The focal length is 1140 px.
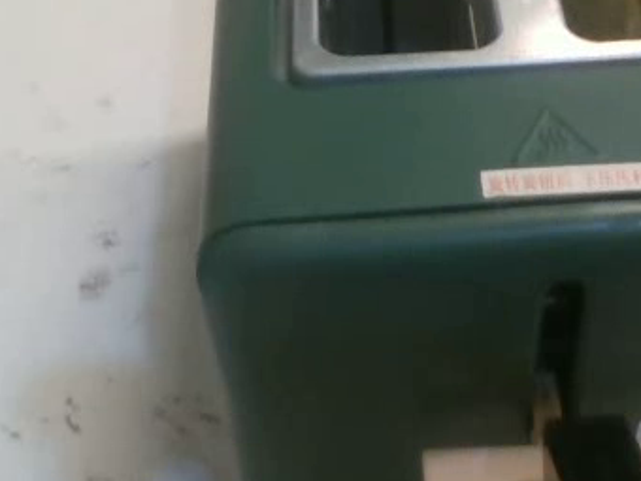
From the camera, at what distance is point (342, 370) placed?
209 mm

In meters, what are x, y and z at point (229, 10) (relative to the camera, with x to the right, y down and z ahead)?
(-0.018, -0.046, 0.232)

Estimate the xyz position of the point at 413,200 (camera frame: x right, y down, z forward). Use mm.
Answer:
(16, -7, 190)

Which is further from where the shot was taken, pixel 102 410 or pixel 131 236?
pixel 131 236

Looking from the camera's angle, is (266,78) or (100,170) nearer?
(266,78)

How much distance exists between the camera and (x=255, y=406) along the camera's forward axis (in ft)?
0.719

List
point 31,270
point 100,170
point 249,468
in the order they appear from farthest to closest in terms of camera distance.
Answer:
1. point 100,170
2. point 31,270
3. point 249,468

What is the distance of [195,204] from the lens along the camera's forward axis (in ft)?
1.373

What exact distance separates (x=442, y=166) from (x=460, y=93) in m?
0.019

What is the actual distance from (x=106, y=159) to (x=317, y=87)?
0.787 feet

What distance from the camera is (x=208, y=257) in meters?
0.193

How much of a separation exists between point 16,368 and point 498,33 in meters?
0.220

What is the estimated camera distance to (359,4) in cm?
35.8

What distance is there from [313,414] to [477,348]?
3.6 cm

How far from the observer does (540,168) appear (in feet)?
0.633

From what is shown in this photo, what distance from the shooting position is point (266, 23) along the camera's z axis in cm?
22.6

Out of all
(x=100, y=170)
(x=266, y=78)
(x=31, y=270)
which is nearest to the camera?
(x=266, y=78)

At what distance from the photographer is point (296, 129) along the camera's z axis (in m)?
0.205

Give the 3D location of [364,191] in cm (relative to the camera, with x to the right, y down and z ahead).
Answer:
(0.7, -0.8, 19.3)

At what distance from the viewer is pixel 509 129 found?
0.655 feet

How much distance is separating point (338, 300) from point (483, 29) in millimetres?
73

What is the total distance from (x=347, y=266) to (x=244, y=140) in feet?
0.105

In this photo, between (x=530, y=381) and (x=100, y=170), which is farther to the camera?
(x=100, y=170)
